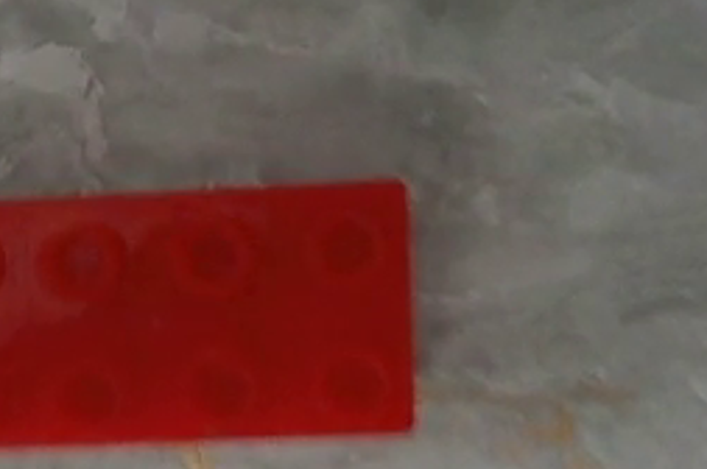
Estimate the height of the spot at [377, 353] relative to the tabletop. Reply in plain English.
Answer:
Relative to the tabletop, the height of the spot at [377, 353] is 19 millimetres.
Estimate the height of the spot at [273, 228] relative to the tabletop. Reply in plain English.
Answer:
Relative to the tabletop, the height of the spot at [273, 228] is 19 millimetres.
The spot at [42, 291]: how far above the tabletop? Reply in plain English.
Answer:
Measured up from the tabletop, the spot at [42, 291] is at 19 millimetres.
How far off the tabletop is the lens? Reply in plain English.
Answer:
The camera is 151 millimetres above the tabletop.
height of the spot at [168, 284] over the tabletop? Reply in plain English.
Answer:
Relative to the tabletop, the height of the spot at [168, 284] is 19 millimetres.
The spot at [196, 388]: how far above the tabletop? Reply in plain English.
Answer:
Measured up from the tabletop, the spot at [196, 388] is at 19 millimetres.
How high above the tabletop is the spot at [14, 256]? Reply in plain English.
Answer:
Relative to the tabletop, the height of the spot at [14, 256] is 19 millimetres.
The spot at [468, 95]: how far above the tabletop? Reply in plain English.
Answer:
Measured up from the tabletop, the spot at [468, 95] is at 0 millimetres.
